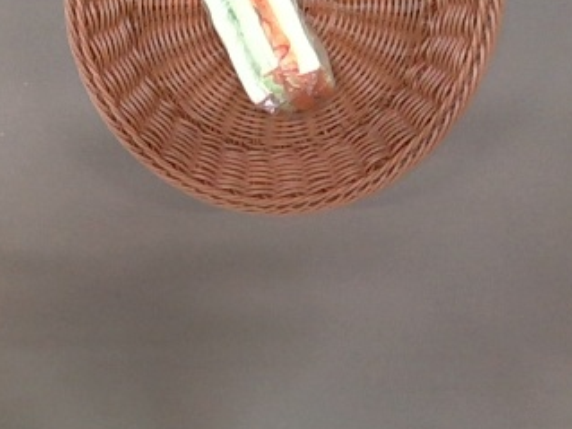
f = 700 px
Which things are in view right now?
Woven basket, clear-wrapped sandwich-like item, grey surface
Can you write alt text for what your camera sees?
A wrapped item that looks like a sandwich lies in a round woven basket on a plain grey surface.
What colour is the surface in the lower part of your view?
Brownish grey
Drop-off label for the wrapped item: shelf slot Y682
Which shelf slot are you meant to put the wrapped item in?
The wrapped item should go in shelf slot Y682.
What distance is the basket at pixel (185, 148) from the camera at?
Approximately 54.2 cm.
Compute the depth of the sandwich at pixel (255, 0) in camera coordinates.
Approximately 44.5 cm.
